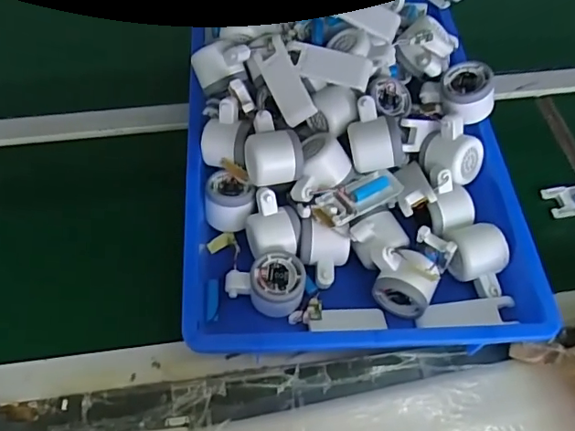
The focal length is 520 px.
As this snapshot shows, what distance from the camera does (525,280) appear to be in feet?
1.825

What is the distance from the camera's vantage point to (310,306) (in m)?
0.566

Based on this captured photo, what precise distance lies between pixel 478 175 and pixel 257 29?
32.1 cm

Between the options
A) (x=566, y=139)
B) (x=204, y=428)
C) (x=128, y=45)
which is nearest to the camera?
(x=204, y=428)

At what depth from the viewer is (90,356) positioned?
53.3 centimetres

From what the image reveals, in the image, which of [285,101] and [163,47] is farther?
[163,47]

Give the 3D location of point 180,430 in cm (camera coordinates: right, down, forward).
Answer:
(-10.3, 20.8, 49.5)

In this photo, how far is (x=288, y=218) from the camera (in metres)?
0.578

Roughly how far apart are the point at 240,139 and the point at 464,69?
0.280m

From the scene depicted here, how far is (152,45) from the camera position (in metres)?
0.880

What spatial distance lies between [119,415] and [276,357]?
16.9cm

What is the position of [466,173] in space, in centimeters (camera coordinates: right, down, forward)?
(20.9, -4.9, 61.9)

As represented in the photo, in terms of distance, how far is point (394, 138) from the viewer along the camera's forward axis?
0.576 meters

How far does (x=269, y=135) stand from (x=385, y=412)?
31.1 centimetres

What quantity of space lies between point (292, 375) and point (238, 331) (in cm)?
7.3

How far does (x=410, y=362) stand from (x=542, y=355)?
13.0 centimetres

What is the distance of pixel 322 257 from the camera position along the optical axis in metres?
0.572

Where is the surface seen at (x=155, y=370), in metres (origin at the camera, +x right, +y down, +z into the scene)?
(-0.137, 0.162, 0.534)

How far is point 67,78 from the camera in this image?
0.841 metres

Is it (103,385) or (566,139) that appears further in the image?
(566,139)

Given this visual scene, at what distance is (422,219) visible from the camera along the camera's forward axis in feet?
1.974

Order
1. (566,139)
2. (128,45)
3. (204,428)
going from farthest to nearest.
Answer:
(128,45) → (566,139) → (204,428)

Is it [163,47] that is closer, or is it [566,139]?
[566,139]
